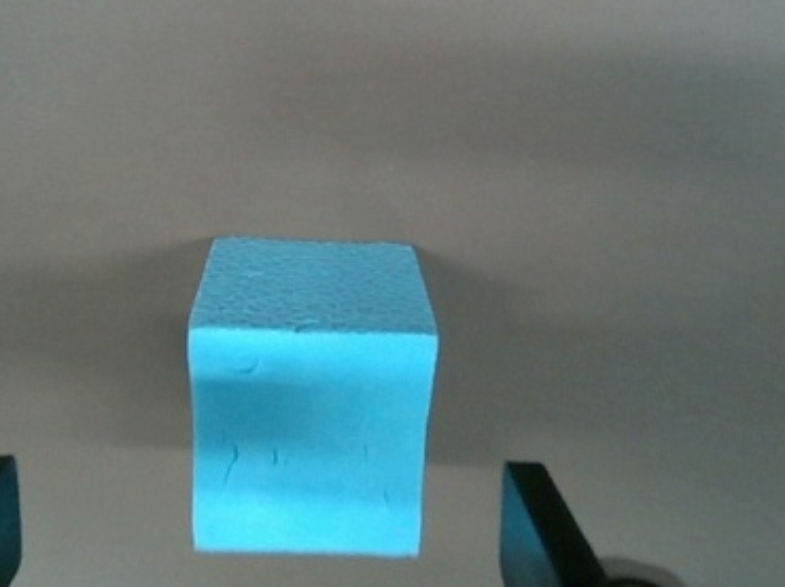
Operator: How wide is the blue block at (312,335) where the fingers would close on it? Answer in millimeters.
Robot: 55 millimeters
